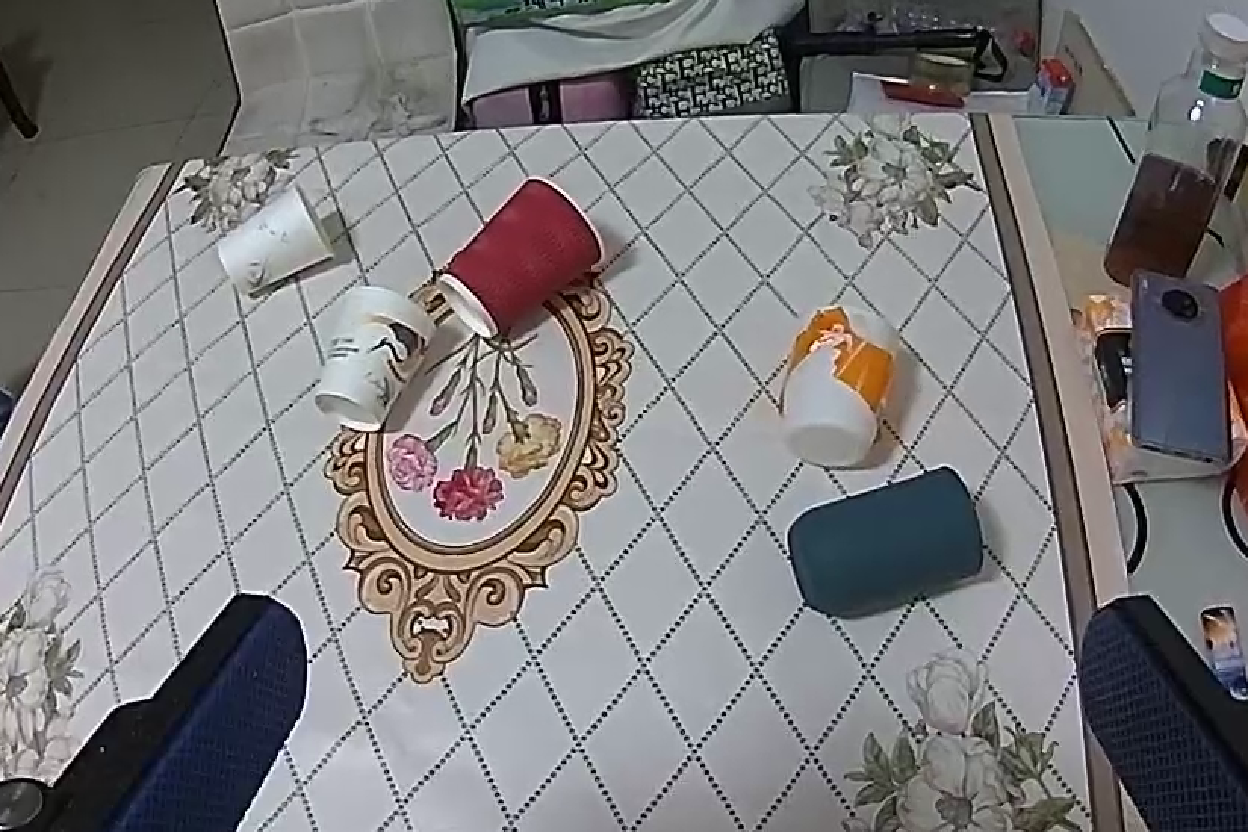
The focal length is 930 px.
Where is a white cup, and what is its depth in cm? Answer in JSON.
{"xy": [274, 235], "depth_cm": 77.0}
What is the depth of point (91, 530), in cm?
63.2
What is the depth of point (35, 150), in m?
2.194
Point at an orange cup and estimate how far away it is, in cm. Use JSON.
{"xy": [834, 383], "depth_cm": 63.9}
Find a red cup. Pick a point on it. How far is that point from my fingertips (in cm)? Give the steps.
Where the fingertips would meet: at (716, 592), depth: about 12.9 cm
Red cup: at (524, 242), depth: about 72.5 cm
Ahead = object depth - fingertip depth = 72.5 - 12.9 = 59.6 cm
Right of the fingertips: about -14.8 cm
Down from the fingertips: about -11.2 cm
Distance = sqrt(ahead^2 + right^2 + down^2) = sqrt(59.6^2 + (-14.8)^2 + (-11.2)^2) = 62.4 cm
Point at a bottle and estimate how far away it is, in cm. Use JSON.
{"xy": [1182, 179], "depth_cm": 68.7}
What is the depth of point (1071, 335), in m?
0.742
